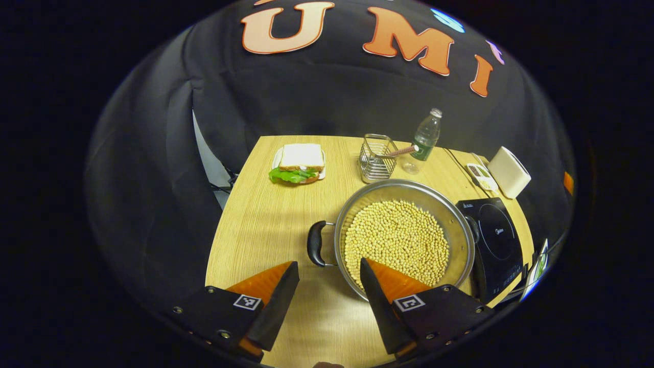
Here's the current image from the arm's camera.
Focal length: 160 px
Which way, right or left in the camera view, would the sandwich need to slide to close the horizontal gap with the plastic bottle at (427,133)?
Right

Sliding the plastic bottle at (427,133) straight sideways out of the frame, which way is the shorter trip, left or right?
Right

